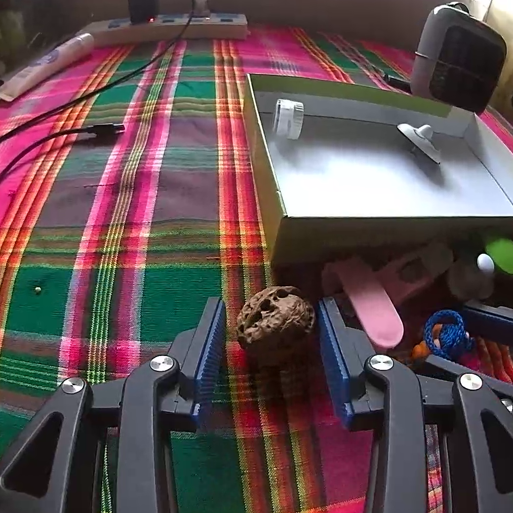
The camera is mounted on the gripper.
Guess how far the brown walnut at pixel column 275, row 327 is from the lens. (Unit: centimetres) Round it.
roughly 10 cm

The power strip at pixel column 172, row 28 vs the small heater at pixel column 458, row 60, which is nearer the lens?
the small heater

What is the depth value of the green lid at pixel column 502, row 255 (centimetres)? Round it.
roughly 14 cm

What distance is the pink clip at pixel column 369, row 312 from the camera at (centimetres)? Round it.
roughly 11 cm

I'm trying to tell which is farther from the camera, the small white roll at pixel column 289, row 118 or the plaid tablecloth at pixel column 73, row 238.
the small white roll

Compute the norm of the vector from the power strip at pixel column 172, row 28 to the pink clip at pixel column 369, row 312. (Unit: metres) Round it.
roughly 0.42 m

